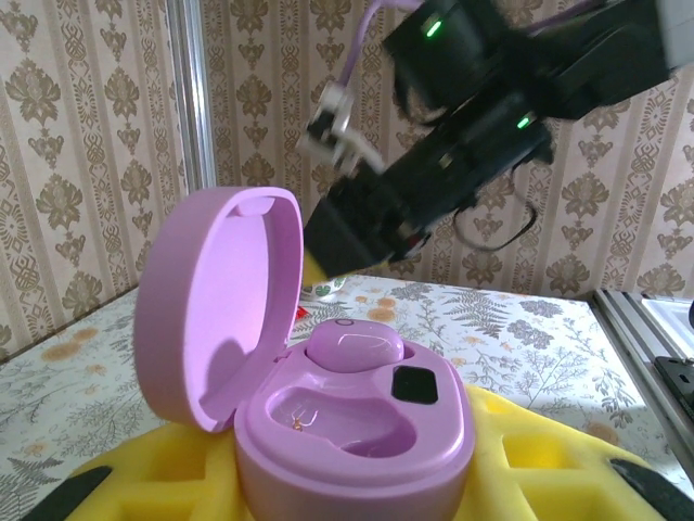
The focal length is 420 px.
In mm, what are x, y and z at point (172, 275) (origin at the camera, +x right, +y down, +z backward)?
(-26, 2, -63)

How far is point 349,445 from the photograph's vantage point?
2.80 inches

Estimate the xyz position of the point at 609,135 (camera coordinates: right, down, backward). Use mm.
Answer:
(389, -189, -627)

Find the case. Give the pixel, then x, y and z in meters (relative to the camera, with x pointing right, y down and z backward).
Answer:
(358, 434), at (0.001, 0.030, -0.073)

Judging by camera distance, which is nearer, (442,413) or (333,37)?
(442,413)

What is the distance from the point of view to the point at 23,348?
0.52 meters

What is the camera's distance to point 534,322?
0.60 meters

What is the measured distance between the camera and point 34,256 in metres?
0.53

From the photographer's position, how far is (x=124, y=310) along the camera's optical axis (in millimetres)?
608

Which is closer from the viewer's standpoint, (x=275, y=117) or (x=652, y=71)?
(x=652, y=71)

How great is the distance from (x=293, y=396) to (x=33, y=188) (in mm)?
591

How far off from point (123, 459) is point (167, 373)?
1.9 centimetres

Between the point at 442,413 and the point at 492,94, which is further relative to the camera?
the point at 492,94

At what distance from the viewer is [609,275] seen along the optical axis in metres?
0.69

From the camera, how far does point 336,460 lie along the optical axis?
0.203ft

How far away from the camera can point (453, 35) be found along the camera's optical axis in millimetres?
257

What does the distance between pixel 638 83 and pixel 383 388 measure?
28.4 centimetres
